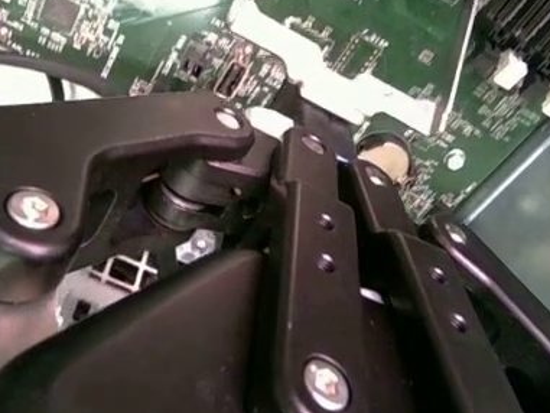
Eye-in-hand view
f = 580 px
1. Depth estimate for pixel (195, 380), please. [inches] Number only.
2.6
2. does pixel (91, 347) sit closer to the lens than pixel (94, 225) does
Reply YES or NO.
YES
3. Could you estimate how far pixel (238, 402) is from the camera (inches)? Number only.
2.6
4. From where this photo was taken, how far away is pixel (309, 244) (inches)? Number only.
3.4
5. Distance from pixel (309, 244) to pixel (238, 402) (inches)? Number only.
1.1
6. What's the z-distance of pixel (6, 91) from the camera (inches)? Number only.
8.4
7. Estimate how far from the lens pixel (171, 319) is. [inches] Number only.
2.8
